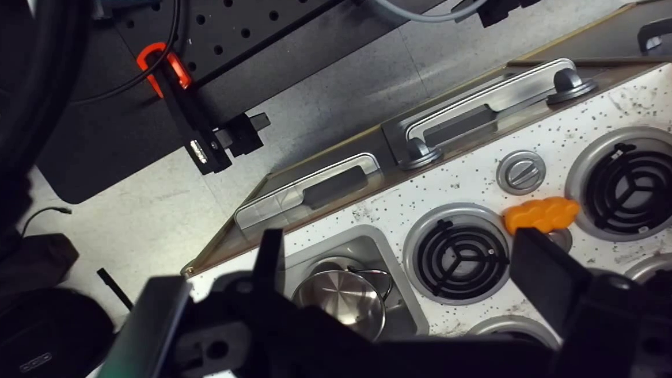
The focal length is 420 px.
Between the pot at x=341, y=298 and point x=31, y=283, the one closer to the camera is the pot at x=341, y=298.
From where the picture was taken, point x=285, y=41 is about 340 mm away.
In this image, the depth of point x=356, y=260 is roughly 578 mm.
